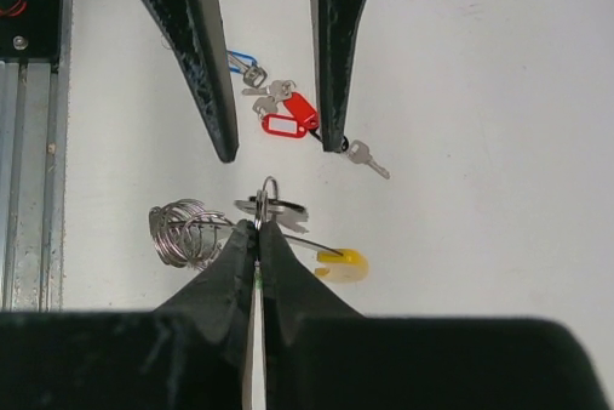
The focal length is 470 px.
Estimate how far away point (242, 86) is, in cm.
49.8
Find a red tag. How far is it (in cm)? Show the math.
Location: (279, 125)
Endpoints: (261, 122), (307, 130)
Size in the image = sqrt((307 - 261)**2 + (130 - 122)**2) = 47 px
True size ~ 4.8 cm
Depth = focal length * true size / size in the image = 470 * 4.8 / 47 = 48.0 cm
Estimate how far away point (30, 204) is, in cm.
42.8
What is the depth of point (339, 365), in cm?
3.2
